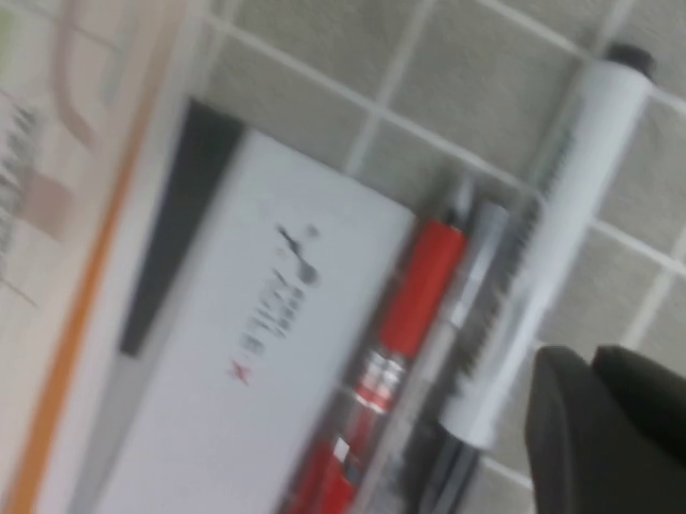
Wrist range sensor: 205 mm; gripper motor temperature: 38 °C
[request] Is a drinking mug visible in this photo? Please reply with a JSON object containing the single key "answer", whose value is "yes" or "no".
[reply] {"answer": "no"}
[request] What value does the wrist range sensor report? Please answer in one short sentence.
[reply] The wrist range sensor reports 205 mm.
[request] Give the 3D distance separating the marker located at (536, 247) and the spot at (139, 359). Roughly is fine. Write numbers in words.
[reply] Five inches.
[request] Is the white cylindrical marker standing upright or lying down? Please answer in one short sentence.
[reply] The white marker is lying down.
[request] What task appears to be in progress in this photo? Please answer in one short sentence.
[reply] The gripper appears to be handling or reaching for items among a group of writing implements and other small objects.
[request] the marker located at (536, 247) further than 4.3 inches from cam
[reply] Yes.
